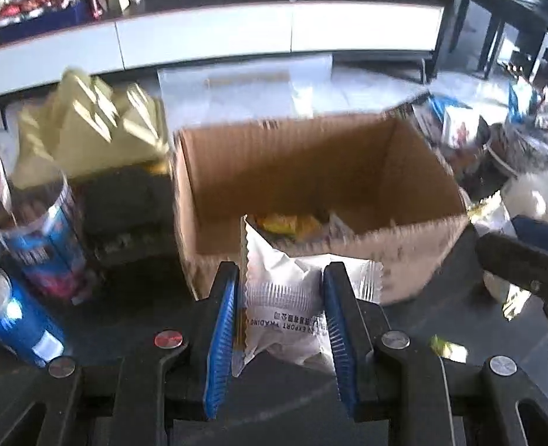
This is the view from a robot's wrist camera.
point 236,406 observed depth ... 317 mm.
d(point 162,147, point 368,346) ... 367 mm.
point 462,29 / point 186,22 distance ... 1612 mm.
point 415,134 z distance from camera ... 337 mm.
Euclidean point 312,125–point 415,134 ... 106 mm.
